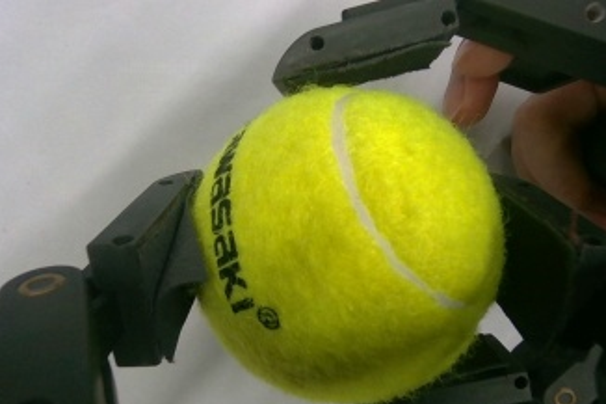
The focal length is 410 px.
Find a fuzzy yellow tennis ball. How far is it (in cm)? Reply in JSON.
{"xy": [348, 242], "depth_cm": 5.6}
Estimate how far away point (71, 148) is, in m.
0.14
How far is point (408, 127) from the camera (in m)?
0.06
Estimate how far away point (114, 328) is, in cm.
6.9
